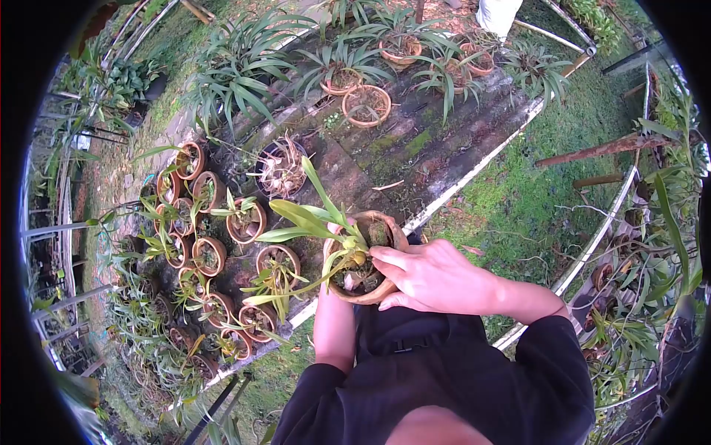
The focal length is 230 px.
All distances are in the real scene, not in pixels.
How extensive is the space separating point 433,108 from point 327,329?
0.753m

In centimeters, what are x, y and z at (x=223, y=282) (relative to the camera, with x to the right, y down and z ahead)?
(-59.1, 22.1, 77.2)

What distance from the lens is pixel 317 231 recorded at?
284mm

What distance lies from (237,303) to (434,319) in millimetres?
793

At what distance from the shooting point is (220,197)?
68.0 centimetres

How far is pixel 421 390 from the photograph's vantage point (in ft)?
0.696

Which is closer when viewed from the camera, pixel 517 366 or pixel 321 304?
pixel 517 366

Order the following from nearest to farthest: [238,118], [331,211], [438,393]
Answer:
[438,393] → [331,211] → [238,118]

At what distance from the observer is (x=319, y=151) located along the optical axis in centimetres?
72.7

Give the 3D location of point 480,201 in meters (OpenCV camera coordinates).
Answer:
(0.718, -0.172, 1.335)

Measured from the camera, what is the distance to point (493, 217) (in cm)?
134.0

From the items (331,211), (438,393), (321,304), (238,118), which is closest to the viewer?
(438,393)

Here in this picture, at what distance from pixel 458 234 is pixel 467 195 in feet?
0.837

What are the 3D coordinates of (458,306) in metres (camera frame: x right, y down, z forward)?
(0.105, 0.091, 0.241)

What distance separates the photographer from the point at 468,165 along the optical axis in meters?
0.707

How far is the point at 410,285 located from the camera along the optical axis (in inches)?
9.75

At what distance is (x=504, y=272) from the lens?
1367 mm

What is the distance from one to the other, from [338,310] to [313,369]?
129 millimetres

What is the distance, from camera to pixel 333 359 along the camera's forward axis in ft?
1.263

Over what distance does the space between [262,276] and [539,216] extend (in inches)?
68.10

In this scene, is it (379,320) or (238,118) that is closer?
(379,320)

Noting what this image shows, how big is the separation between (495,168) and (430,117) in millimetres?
845
